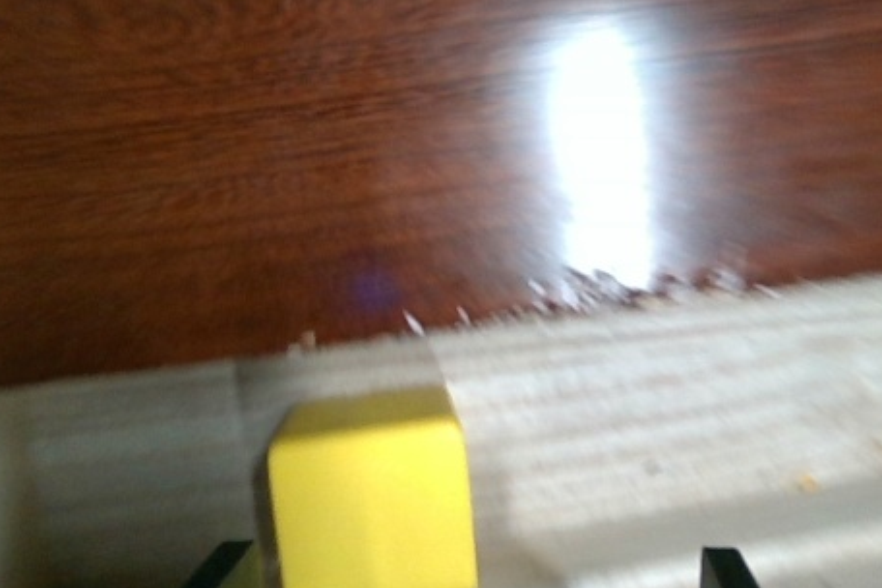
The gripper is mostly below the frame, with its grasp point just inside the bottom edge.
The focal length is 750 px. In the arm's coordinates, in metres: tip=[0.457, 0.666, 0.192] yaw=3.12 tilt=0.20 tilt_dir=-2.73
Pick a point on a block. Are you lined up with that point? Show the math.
Block: pixel (370, 488)
Going straight down, the gripper lands at: (469, 514)
Offset right in the image: about -0.026 m
Offset up in the image: about 0.009 m
Image right, in the arm's axes = (cos(yaw), sin(yaw)) = (cos(3.12), sin(3.12)) = (-1.000, 0.022)
Image up, in the arm's axes = (-sin(yaw), cos(yaw)) = (-0.022, -1.000)
Move = offset right * image right + offset up * image up = -0.026 * (-1.000, 0.022) + 0.009 * (-0.022, -1.000) = (0.026, -0.010) m
Goal = tip + move = (0.457, 0.666) + (0.026, -0.010) = (0.483, 0.656) m
Distance to move = sqrt(0.026^2 + (-0.010)^2) = 0.028 m
Lined up (within 0.02 m)? 0.028 >= 0.02, so no
